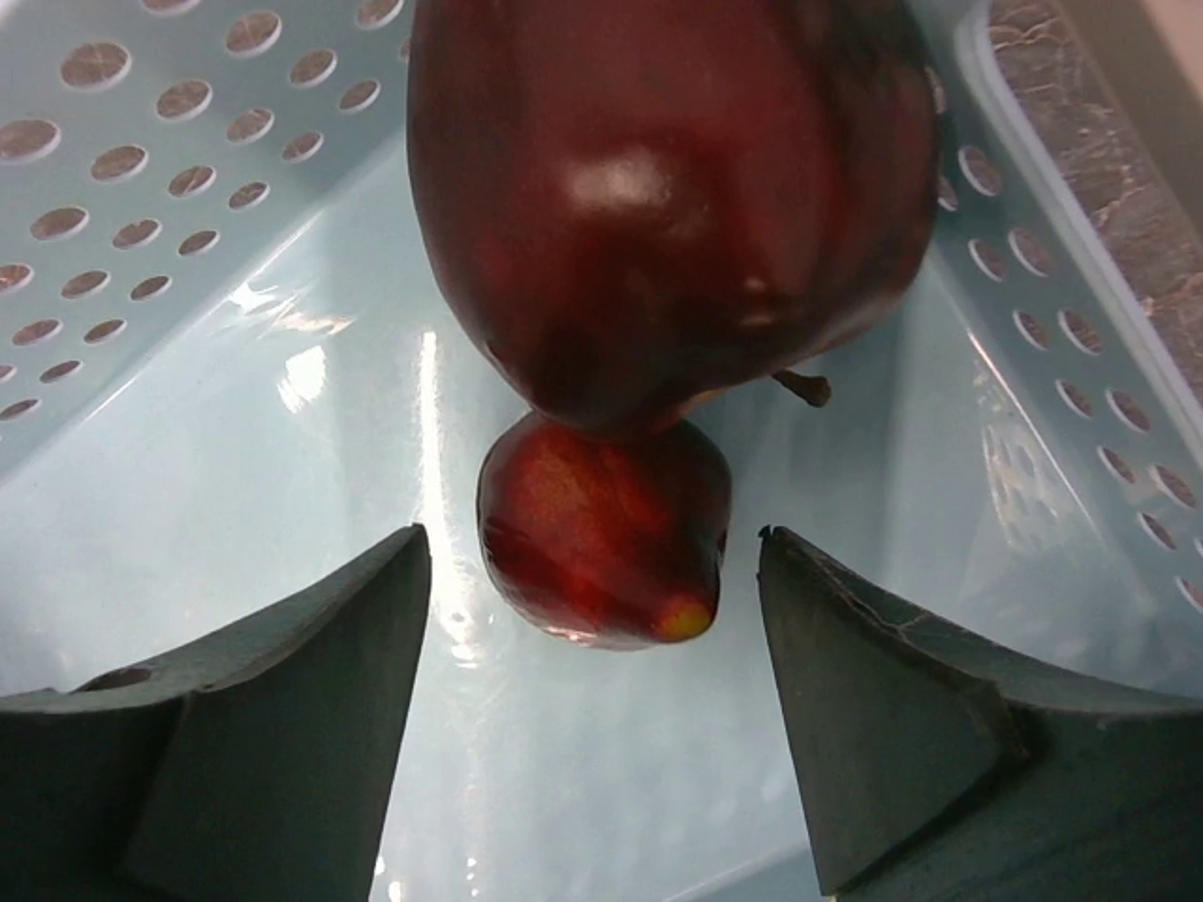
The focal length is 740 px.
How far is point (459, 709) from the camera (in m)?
0.18
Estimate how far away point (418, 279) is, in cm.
16.1
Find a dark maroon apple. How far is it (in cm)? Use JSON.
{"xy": [673, 196], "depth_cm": 8.5}
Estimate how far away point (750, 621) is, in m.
0.17
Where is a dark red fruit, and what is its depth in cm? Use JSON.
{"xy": [604, 536], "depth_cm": 11.9}
